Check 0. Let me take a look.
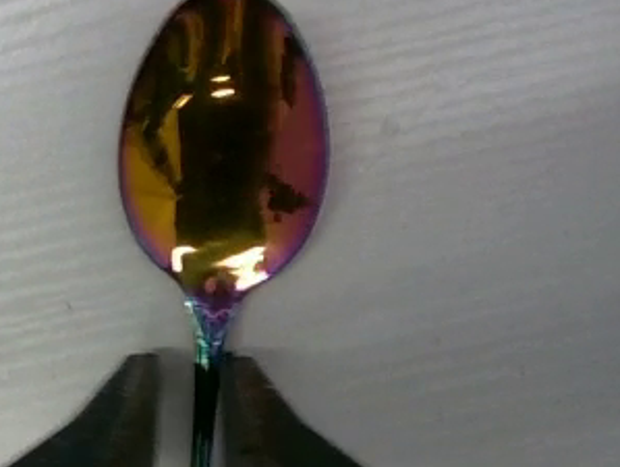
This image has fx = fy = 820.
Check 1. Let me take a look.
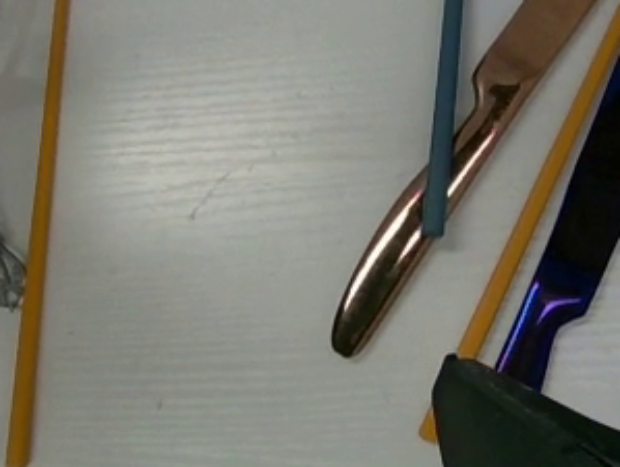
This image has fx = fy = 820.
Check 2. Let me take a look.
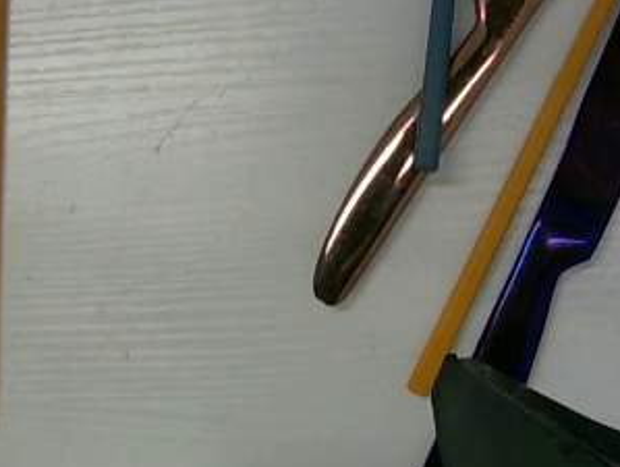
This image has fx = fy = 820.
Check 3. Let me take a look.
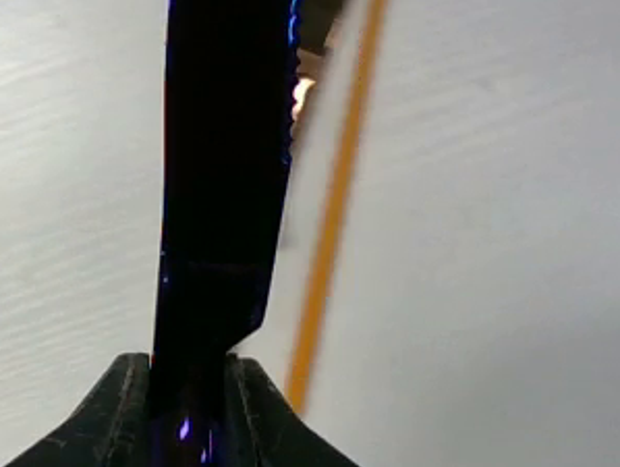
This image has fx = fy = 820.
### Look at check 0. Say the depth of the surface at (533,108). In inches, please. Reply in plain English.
The depth is 6 inches.

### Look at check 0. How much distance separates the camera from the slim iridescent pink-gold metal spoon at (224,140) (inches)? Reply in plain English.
Maybe 5 inches.

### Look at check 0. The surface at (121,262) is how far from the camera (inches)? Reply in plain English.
6 inches.

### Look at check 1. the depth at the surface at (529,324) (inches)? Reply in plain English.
Depth: 11 inches.

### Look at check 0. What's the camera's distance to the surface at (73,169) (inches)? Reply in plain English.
The camera is 5 inches from the surface at (73,169).

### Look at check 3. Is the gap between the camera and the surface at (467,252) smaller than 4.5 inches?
no

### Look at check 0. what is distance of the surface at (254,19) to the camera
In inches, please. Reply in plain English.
Estimated at 5 inches.

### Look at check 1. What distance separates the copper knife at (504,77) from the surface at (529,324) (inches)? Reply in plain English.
I'd say 3 inches.

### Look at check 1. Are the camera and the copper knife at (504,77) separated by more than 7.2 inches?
yes

